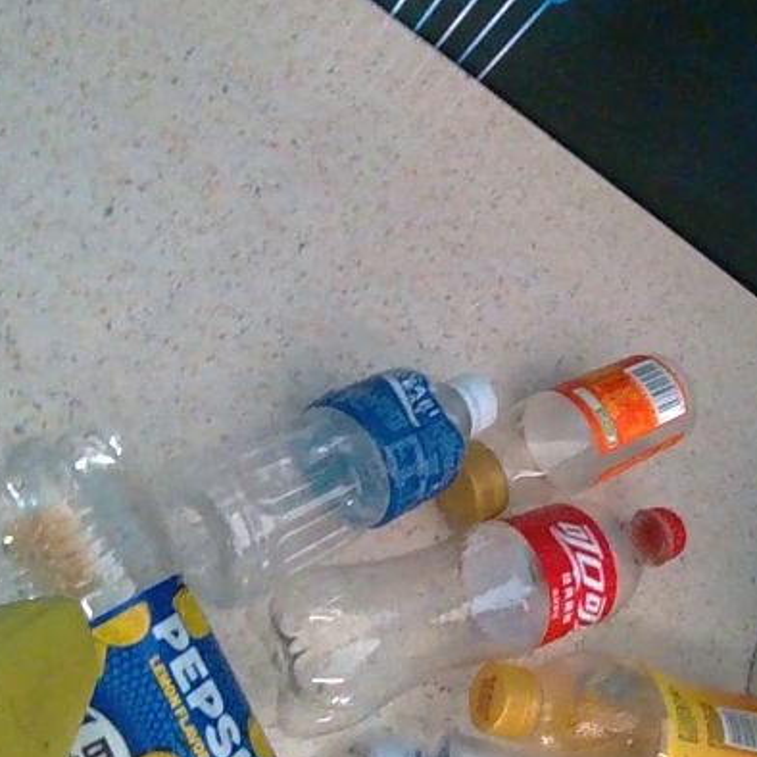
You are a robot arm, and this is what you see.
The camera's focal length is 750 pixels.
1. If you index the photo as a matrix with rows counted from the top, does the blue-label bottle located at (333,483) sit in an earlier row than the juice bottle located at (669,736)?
yes
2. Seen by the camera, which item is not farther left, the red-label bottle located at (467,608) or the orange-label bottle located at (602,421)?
the orange-label bottle
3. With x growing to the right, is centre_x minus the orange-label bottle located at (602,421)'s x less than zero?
yes
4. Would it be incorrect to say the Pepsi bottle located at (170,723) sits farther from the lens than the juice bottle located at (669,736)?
yes
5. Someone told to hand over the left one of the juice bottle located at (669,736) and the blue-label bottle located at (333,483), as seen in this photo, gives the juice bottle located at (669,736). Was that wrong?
yes
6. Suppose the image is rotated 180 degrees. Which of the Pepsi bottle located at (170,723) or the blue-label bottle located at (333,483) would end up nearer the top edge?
the Pepsi bottle
